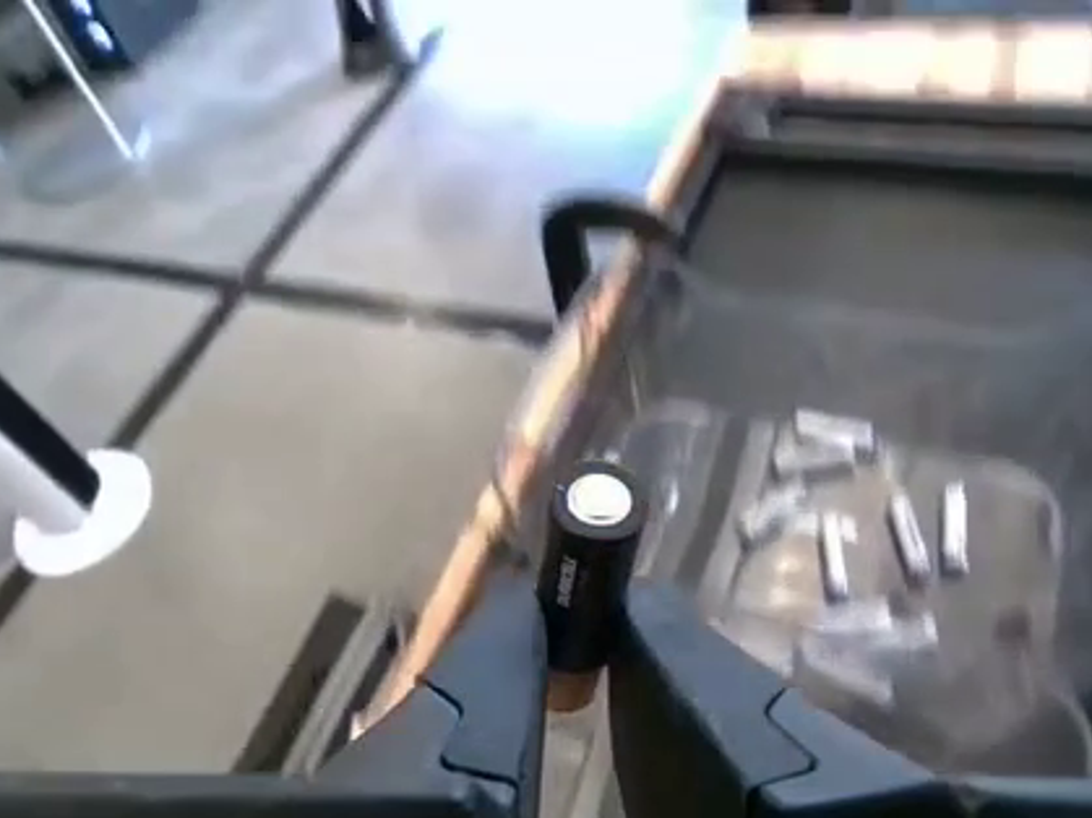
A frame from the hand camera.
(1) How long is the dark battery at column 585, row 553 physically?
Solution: 2.5 centimeters
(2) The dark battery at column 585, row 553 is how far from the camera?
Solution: 8.8 centimeters
